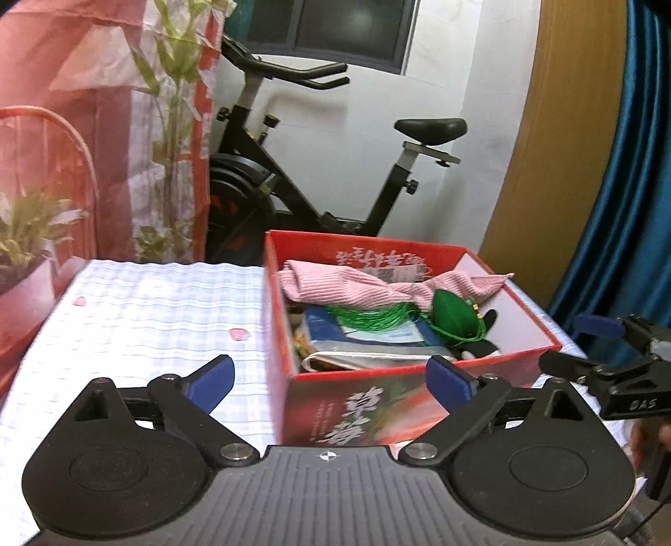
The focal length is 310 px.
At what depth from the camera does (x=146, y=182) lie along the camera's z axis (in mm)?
608

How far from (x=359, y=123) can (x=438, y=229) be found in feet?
1.83

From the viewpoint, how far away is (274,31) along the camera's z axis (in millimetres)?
1059

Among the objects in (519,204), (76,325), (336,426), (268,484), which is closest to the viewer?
(268,484)

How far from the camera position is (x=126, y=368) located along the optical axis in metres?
0.30

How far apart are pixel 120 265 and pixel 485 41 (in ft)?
4.56

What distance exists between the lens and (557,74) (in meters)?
0.48

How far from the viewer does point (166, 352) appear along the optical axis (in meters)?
0.34

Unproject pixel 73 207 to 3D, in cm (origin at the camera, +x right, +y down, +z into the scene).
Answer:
(-44.0, -13.1, 39.2)

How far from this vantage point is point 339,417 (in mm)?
231

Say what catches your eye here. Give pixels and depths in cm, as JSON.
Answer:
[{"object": "tabletop", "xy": [139, 319], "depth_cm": 37.2}]

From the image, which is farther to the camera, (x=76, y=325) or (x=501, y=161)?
(x=501, y=161)

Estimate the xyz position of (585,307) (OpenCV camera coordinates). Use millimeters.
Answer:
(805, 74, 739)

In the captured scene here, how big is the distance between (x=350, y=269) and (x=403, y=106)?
1045 millimetres

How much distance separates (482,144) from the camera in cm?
93.1

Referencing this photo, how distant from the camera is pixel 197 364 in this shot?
0.34 meters

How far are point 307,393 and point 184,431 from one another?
148 millimetres

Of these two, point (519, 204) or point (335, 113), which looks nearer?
point (519, 204)
